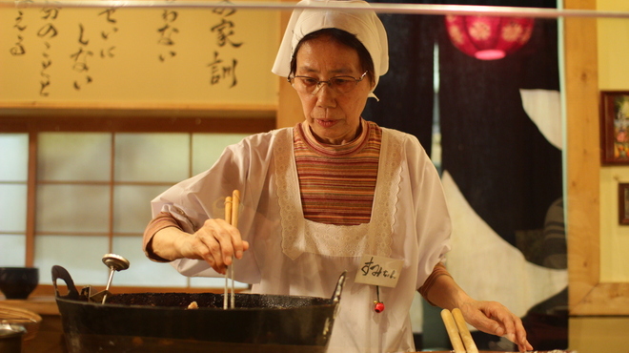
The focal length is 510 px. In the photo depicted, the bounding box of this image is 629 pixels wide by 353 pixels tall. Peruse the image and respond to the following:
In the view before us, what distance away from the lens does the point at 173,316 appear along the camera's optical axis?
2.22ft

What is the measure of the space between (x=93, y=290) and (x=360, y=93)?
0.62 meters

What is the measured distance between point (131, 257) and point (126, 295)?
0.57ft

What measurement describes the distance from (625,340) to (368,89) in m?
0.76

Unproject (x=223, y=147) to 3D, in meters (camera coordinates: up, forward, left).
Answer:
(0.06, 1.03, 0.18)

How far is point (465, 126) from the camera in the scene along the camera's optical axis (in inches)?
44.1

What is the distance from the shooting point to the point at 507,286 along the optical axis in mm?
1171

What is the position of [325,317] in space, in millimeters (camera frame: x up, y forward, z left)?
(-194, 708, -15)

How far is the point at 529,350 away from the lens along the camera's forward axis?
106 cm

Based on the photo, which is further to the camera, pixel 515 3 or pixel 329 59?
pixel 515 3

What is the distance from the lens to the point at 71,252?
1023mm

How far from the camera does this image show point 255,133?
3.37ft

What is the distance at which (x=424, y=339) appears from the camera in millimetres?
1151

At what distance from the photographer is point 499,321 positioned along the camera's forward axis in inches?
37.7

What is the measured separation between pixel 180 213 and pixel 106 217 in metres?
0.25

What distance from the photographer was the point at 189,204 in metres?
0.94

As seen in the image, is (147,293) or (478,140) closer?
(147,293)

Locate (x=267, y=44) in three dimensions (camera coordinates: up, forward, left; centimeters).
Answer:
(26, 103, 9)

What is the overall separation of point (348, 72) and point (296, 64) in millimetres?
97

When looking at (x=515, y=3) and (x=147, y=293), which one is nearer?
(x=147, y=293)

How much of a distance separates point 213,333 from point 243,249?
0.13 metres
